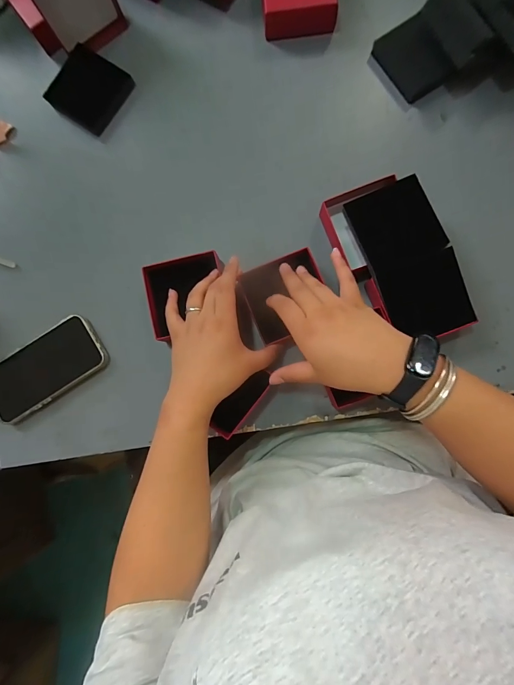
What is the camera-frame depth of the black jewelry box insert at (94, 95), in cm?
42.4
